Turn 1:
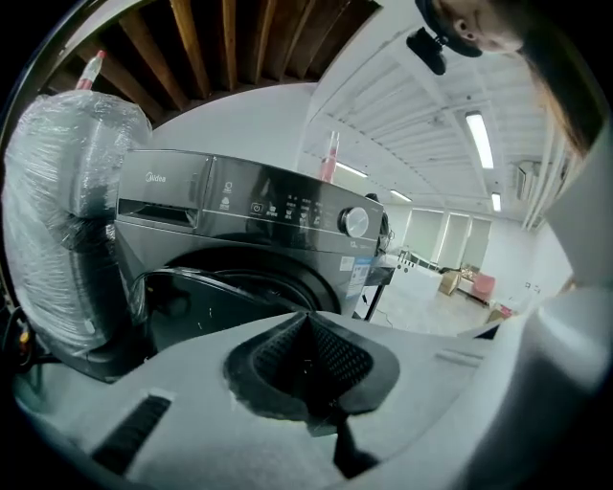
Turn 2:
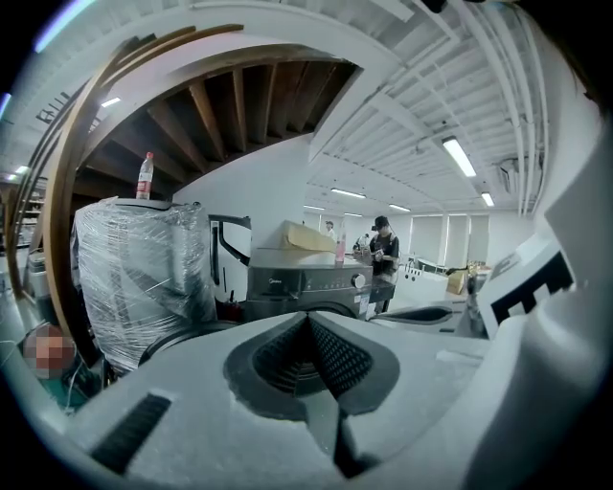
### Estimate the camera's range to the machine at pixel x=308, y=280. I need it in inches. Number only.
22.7

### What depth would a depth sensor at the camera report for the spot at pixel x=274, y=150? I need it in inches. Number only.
70.2

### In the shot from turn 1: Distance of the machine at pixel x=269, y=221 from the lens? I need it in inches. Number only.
9.4

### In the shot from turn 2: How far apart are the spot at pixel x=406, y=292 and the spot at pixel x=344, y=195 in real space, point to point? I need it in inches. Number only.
141.3

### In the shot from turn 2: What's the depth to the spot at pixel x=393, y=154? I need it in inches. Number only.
89.9

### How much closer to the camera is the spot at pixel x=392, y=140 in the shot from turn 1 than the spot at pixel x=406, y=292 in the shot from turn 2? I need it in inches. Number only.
32.4

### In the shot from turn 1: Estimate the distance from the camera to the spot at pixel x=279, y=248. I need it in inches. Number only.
10.1

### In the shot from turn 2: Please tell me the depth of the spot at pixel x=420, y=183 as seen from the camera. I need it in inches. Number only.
122.3

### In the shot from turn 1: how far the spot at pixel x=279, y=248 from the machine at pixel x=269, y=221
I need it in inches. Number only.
2.1

